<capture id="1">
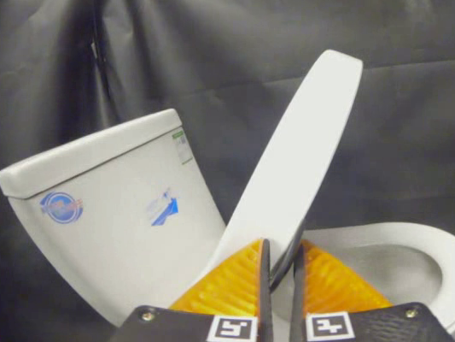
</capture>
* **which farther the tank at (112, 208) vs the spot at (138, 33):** The spot at (138, 33).
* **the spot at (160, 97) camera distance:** 823 mm.
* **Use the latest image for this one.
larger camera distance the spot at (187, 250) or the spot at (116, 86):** The spot at (116, 86).
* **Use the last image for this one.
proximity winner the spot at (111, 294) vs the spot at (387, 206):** The spot at (111, 294).
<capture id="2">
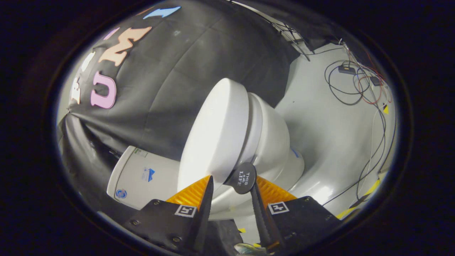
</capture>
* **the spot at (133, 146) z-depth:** 422 mm.
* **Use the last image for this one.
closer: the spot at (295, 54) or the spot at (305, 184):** The spot at (305, 184).
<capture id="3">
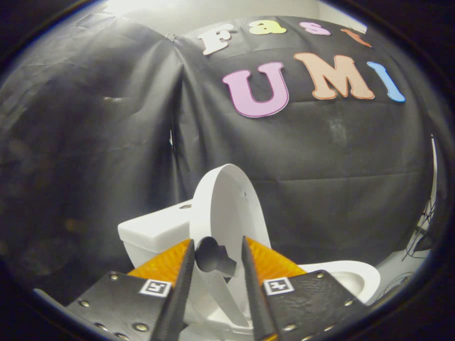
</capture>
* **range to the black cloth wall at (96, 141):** 437 mm.
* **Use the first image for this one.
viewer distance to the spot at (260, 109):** 722 mm.
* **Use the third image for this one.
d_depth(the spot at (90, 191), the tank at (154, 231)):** 206 mm.
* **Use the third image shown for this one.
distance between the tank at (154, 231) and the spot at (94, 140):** 493 mm.
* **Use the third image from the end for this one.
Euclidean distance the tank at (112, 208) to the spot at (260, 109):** 501 mm.
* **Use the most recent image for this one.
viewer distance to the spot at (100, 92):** 451 mm.
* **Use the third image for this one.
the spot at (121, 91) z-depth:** 527 mm.
